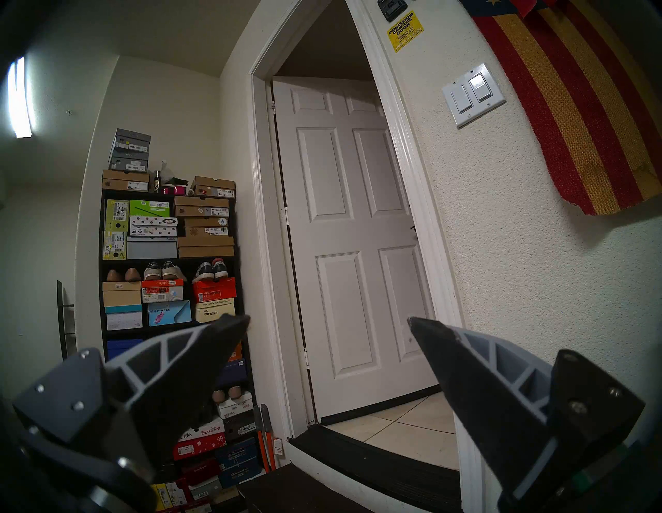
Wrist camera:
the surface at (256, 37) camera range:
1.44 m
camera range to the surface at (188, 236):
1.31 m
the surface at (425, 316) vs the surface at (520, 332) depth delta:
0.90 m
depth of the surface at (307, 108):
1.49 m
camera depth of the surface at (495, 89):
0.44 m
